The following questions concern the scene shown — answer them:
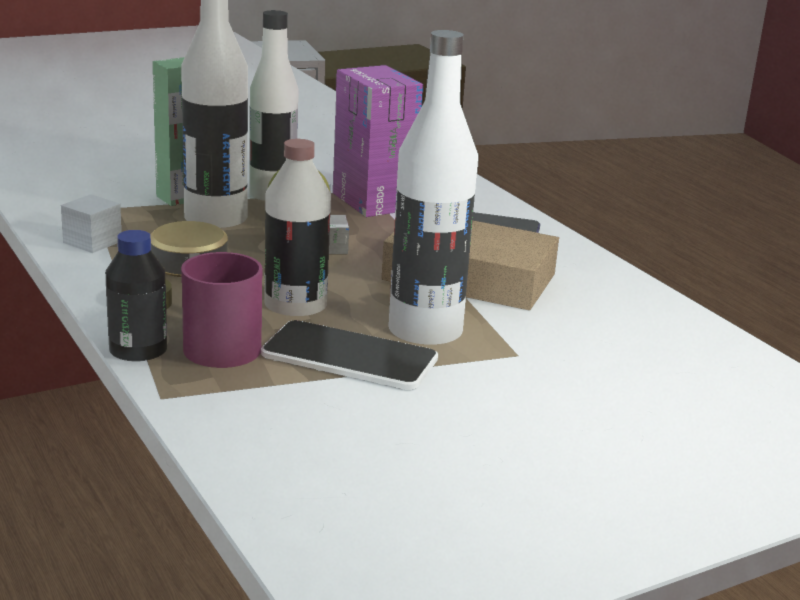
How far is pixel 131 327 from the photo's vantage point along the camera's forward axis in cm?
113.8

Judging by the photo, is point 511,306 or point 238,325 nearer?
point 238,325

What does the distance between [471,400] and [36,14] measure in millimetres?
1456

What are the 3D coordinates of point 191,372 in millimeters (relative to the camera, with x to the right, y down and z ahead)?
(-194, 67, 1140)

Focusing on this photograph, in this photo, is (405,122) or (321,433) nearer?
(321,433)

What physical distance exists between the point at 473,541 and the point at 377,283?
0.468 metres

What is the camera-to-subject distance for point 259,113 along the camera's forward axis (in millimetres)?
1507

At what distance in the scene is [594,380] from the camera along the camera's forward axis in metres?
1.172

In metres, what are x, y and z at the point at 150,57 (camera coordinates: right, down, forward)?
(-0.438, -0.425, 2.153)

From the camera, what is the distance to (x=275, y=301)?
1.259 metres

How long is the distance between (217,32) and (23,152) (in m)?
0.429

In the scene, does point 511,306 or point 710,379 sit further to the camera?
point 511,306

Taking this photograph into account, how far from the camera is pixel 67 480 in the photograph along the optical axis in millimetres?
2255

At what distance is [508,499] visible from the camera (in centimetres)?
98.3

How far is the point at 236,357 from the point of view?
45.33 inches

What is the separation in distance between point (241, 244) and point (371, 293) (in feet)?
0.629

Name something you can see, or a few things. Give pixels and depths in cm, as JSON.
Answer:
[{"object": "mug", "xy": [222, 309], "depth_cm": 112.6}]

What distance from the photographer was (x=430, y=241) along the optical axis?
1.172 metres
